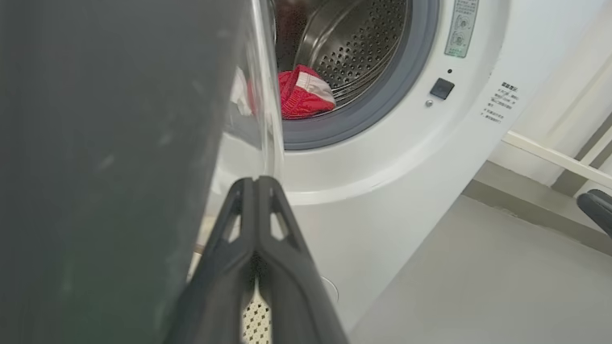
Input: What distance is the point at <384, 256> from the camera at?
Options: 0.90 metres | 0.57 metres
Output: 0.57 metres
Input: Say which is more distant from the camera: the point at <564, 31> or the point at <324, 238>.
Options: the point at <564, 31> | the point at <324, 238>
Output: the point at <324, 238>
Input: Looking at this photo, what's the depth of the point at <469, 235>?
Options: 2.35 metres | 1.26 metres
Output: 1.26 metres
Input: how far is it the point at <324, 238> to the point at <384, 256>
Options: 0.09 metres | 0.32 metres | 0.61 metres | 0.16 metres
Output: 0.09 metres
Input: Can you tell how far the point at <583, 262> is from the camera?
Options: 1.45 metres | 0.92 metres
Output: 1.45 metres
